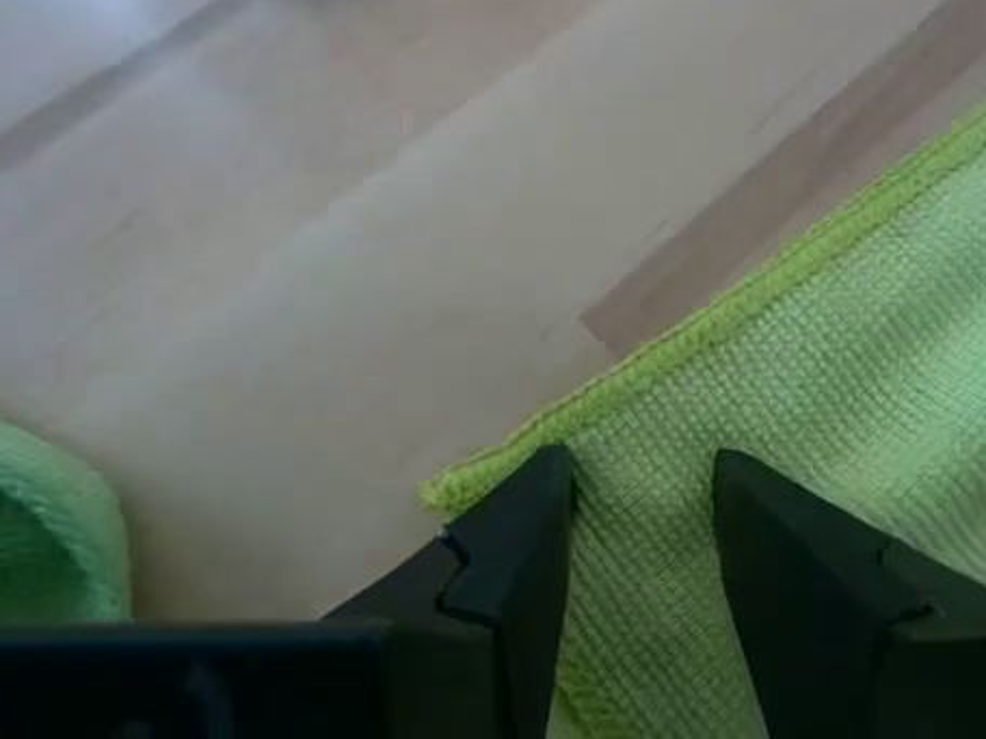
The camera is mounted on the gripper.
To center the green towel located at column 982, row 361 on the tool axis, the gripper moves 0.052 m to the right and 0.018 m up.
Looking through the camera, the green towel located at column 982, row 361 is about 0.107 m away.
